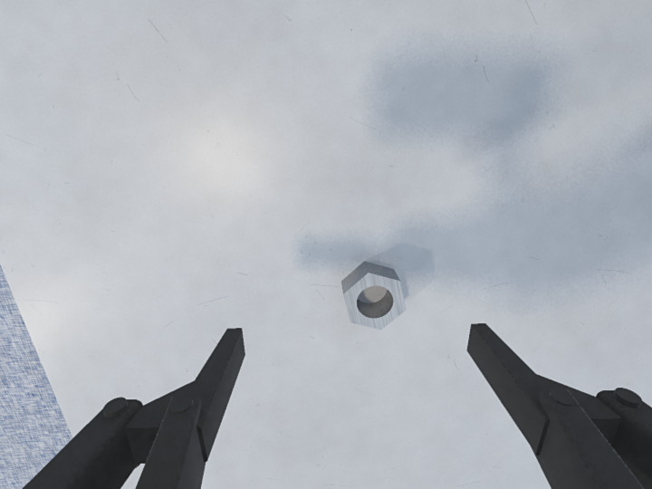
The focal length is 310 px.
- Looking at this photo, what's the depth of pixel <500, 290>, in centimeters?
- about 19.2 cm
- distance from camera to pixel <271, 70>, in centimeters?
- about 15.1 cm
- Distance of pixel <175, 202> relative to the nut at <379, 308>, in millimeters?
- about 130 mm
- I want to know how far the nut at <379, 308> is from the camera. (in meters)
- about 0.185 m
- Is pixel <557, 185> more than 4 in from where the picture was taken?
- yes
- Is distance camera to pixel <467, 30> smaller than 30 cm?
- yes
